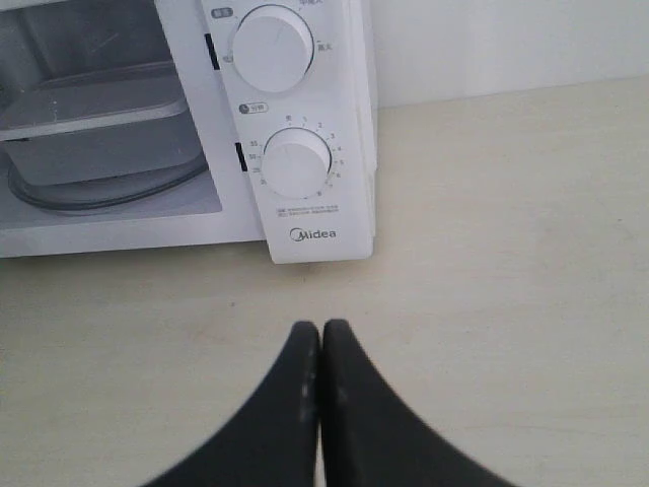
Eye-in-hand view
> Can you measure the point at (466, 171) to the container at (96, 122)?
My estimate is 35.9 centimeters.
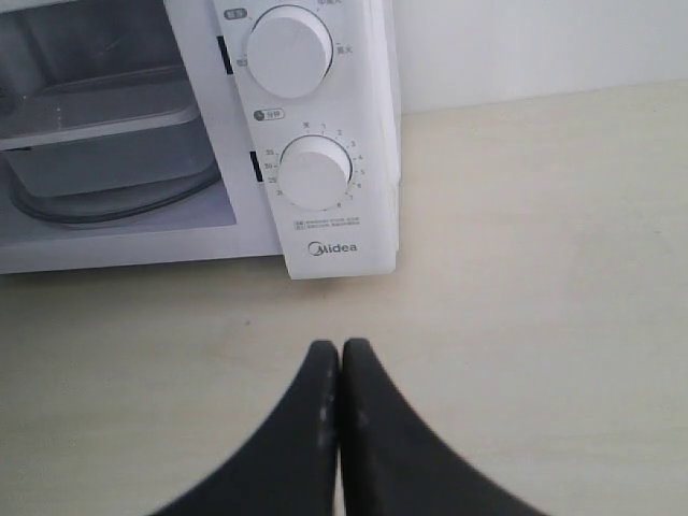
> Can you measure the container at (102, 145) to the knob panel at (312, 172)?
My estimate is 24.7 centimeters.
